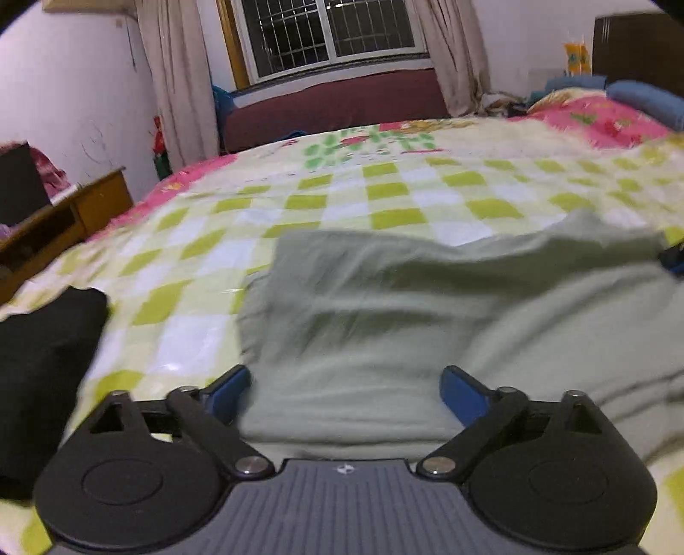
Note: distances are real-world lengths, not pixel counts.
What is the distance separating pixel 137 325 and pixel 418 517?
0.947 feet

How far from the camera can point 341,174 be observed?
519 millimetres

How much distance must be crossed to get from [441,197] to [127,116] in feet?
7.814

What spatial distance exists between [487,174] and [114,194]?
153.1cm

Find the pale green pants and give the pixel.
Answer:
(427, 316)

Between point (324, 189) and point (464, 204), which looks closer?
point (464, 204)

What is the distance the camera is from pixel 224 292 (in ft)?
0.832

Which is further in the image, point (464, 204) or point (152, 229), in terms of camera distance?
point (152, 229)

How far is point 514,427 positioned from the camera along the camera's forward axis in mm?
76

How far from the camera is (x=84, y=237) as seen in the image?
1005mm

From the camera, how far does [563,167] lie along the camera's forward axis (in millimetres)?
439

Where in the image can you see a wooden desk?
[64,213]

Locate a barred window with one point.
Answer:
[329,33]

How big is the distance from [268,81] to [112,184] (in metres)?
1.337

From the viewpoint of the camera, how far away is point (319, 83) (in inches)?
71.24

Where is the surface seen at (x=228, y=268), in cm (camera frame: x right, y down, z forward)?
(-11.0, -2.3, 28.6)

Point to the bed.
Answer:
(384,192)

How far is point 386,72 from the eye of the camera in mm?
1676

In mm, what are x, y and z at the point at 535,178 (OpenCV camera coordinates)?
(282, -168, 384)

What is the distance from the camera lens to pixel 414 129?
0.840 meters

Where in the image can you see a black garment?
[43, 366]
